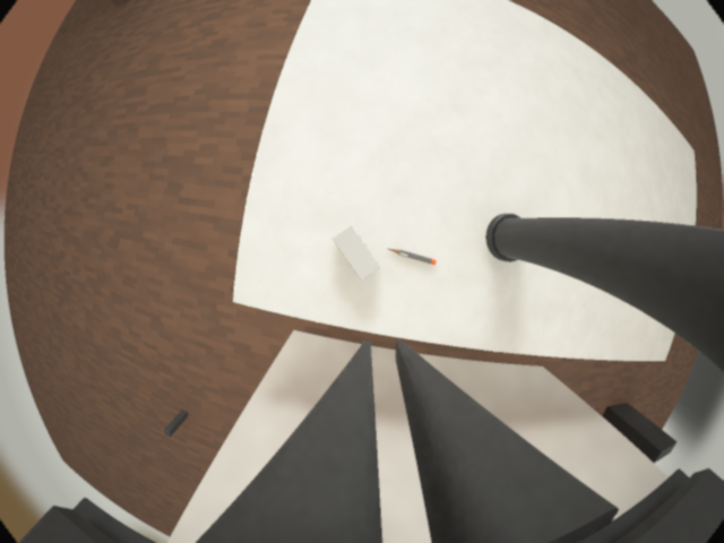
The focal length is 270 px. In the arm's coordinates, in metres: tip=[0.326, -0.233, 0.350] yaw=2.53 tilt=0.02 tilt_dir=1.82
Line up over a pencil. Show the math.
Pencil: pixel (414, 256)
Where the gripper would land: (368, 268)
Offset right in the picture ≈ 0.080 m
Offset up in the picture ≈ 0.016 m
Picture right, in the arm's axes = (cos(yaw), sin(yaw)) = (cos(2.53), sin(2.53)) = (-0.819, 0.574)
Picture up, in the arm's axes = (-sin(yaw), cos(yaw)) = (-0.574, -0.819)
Move = offset right * picture right + offset up * picture up = 0.080 * (-0.819, 0.574) + 0.016 * (-0.574, -0.819) = (-0.075, 0.033) m
Target = tip + move = (0.326, -0.233) + (-0.075, 0.033) = (0.251, -0.200) m
Distance to move = sqrt((-0.075)^2 + 0.033^2) = 0.082 m
Already lined up (within 0.02 m)? 0.082 >= 0.02, so no
